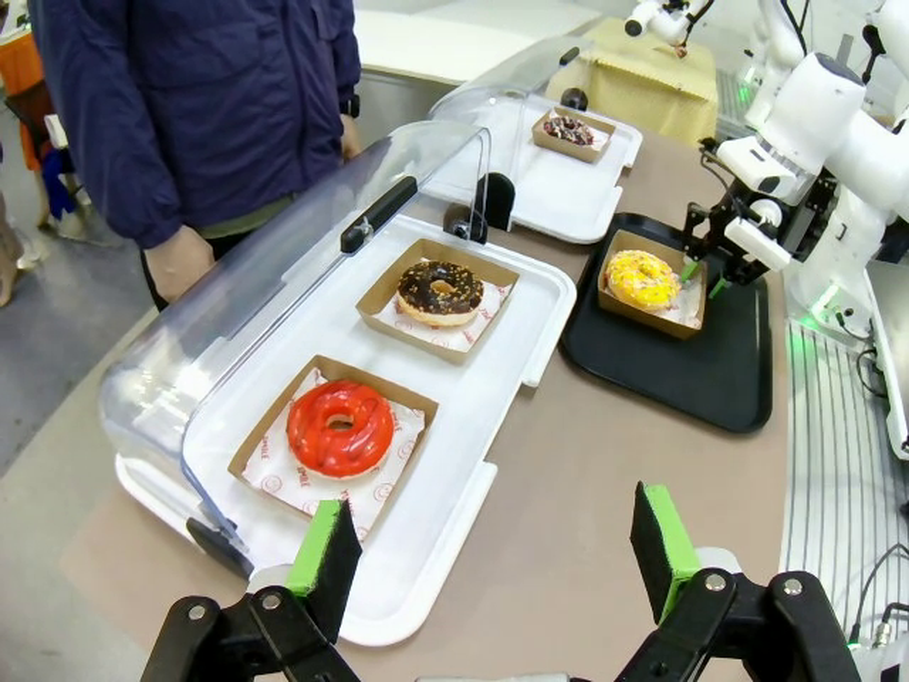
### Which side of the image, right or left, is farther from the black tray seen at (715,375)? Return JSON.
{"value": "left"}

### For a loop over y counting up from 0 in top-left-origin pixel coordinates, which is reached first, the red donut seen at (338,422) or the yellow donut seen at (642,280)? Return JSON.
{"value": "the yellow donut"}

